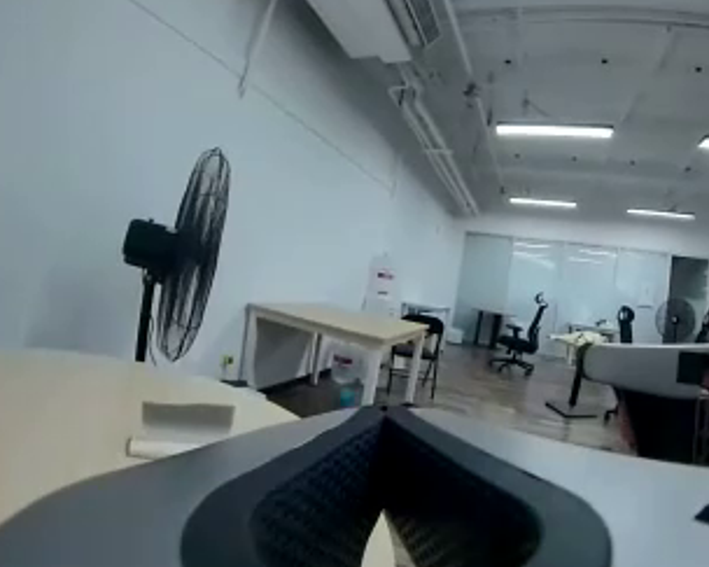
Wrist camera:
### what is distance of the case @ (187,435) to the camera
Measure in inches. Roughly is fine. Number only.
22

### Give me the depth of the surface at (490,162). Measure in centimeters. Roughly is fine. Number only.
568

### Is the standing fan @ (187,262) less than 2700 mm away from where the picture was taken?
yes

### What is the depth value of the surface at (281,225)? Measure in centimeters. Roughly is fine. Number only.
256

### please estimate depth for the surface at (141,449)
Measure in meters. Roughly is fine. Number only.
0.49

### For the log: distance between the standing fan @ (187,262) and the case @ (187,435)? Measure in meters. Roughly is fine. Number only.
0.76

